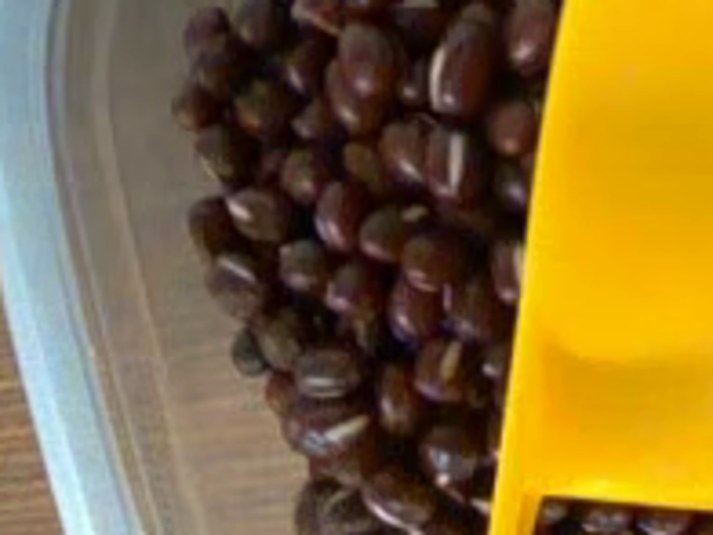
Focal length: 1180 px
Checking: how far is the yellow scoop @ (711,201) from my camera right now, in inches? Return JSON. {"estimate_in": 4}
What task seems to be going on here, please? It looks as though beans are being scooped or handled with a yellow tool.
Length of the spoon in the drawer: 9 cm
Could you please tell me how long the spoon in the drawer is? The spoon in the drawer is 9 cm long.
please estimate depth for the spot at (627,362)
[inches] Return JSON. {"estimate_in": 4}
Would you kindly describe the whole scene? Glossy dark brown beans, some with pale streaks, are piled in a translucent container with a pale bluish rim. A smooth yellow object takes up the right side, with a few more beans visible below it. A brown, wood-like surface can be seen at the lower left and through the container.
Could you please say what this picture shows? It shows a close-up of many dark reddish-brown beans in a clear plastic container, with a bright yellow object covering the right side.
